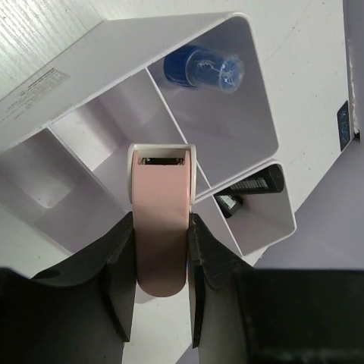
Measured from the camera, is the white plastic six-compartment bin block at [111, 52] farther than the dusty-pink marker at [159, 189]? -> Yes.
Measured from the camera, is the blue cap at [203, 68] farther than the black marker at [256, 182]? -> No.
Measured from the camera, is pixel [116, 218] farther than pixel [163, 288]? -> Yes.
